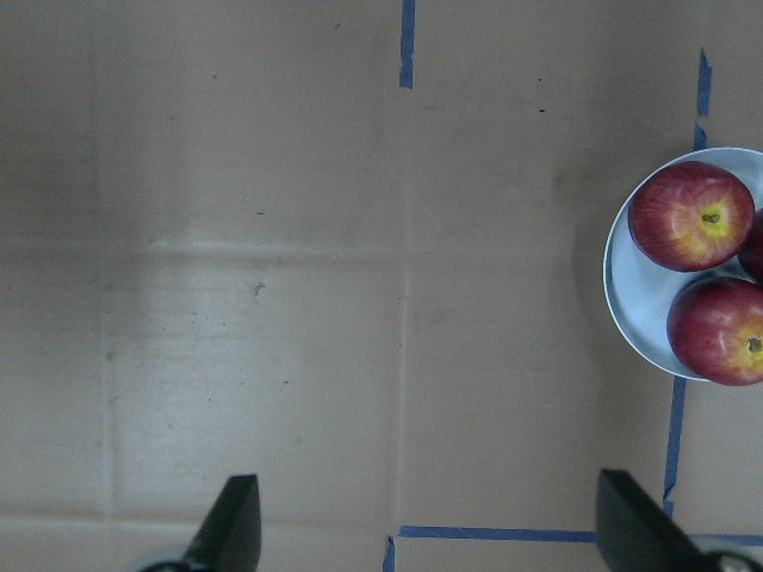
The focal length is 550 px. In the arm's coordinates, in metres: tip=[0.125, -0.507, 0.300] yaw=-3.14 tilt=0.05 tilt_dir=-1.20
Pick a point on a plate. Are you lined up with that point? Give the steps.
Plate: pixel (641, 288)
Spot straight below the gripper: (407, 339)
Offset right in the image ≈ 0.191 m
Offset up in the image ≈ 0.041 m
Image right, in the arm's axes = (cos(yaw), sin(yaw)) = (cos(-3.14), sin(-3.14)) = (-1.000, -0.002)
Image up, in the arm's axes = (-sin(yaw), cos(yaw)) = (0.002, -1.000)
Move = offset right × image right + offset up × image up = 0.191 × (-1.000, -0.002) + 0.041 × (0.002, -1.000) = (-0.191, -0.041) m
Goal = tip + move = (0.125, -0.507) + (-0.191, -0.041) = (-0.066, -0.548) m
Distance to move = √((-0.191)² + (-0.041)²) = 0.195 m
Lined up (within 0.02 m)? 0.195 ≥ 0.02, so no
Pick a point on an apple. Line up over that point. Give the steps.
Apple: pixel (689, 215)
Spot straight below the gripper: (407, 339)
Offset right in the image ≈ 0.194 m
Offset up in the image ≈ 0.095 m
Image right, in the arm's axes = (cos(yaw), sin(yaw)) = (cos(-3.14), sin(-3.14)) = (-1.000, -0.002)
Image up, in the arm's axes = (-sin(yaw), cos(yaw)) = (0.002, -1.000)
Move = offset right × image right + offset up × image up = 0.194 × (-1.000, -0.002) + 0.095 × (0.002, -1.000) = (-0.194, -0.095) m
Goal = tip + move = (0.125, -0.507) + (-0.194, -0.095) = (-0.069, -0.602) m
Distance to move = √((-0.194)² + (-0.095)²) = 0.216 m
Lined up to begin with (within 0.02 m)? 0.216 ≥ 0.02, so no
